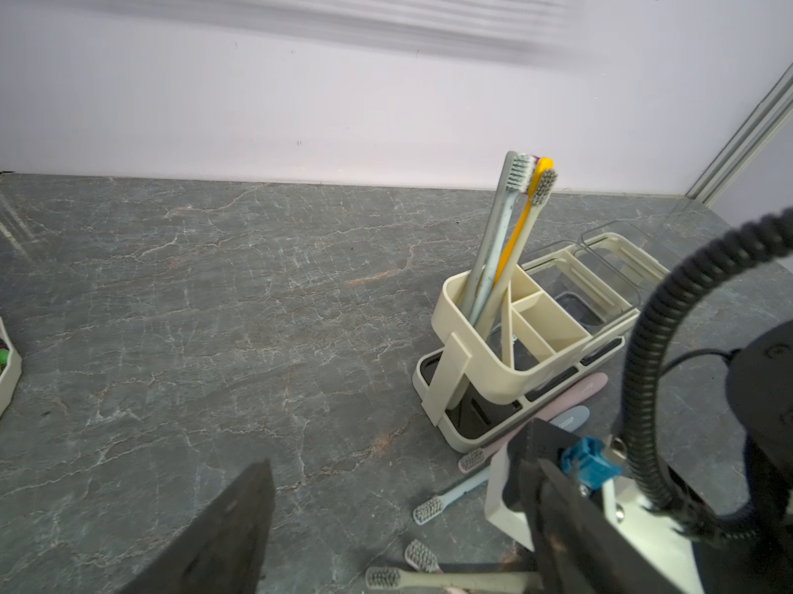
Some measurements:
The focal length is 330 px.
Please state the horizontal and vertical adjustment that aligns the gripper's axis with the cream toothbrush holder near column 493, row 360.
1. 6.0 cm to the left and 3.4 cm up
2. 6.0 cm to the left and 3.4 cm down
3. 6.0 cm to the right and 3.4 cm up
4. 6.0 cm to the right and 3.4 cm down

4

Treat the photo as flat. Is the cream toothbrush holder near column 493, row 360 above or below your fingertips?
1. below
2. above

2

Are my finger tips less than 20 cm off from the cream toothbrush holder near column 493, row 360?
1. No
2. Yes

2

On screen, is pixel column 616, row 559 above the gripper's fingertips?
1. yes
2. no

2

